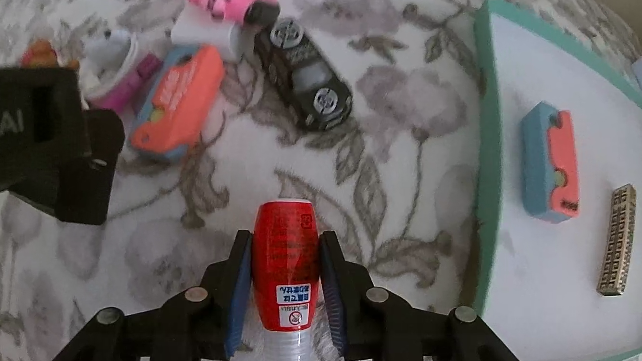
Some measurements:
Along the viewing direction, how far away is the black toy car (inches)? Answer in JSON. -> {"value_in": 5.7}
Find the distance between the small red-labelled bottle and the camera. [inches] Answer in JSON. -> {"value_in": 4.2}
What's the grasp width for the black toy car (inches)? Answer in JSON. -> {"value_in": 1.2}
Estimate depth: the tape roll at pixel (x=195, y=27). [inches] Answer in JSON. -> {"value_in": 6.2}
